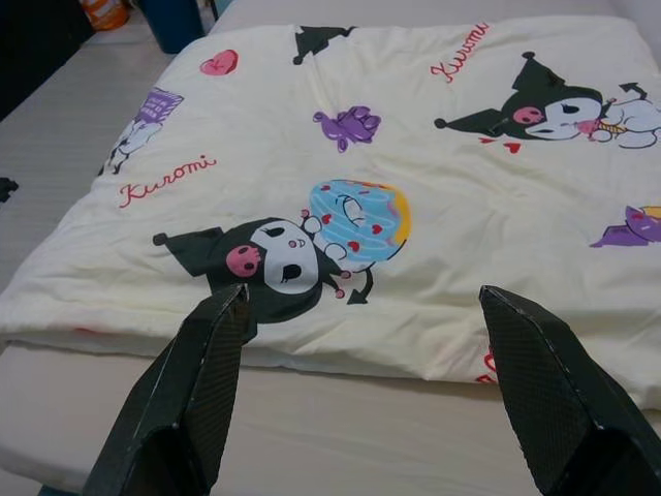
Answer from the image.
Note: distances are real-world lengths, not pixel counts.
Any idea how far the point at <517, 23> is from the point at <48, 321>? A rough figure will do. Write numbers in words.
eight hundred four millimetres
Is the point at <135, 300> in front of the point at <411, 148>, as seen from the camera?
yes
What distance is the point at <426, 122> from the camera at? A rough figure will do. Write numbers in words.
five hundred ninety-seven millimetres
From where this photo was taken, how far away is the point at <517, 23>? A rough figure will do. Write numbers in words.
seven hundred four millimetres
How far is the point at <128, 243> located from the point at <571, 197>? A rough figure will do. Write numbers in words.
five hundred ten millimetres
Checking: how far is the point at <128, 243> from my camera right now? A rough figure will do. Write numbers in words.
five hundred five millimetres
Compute the depth of the point at <48, 321> in camera coordinates. A rough figure will do. Write numbers in words.
four hundred sixty-seven millimetres
What is the depth value of the point at <571, 197>? A rough figure will do. Write numbers in words.
four hundred sixty-seven millimetres
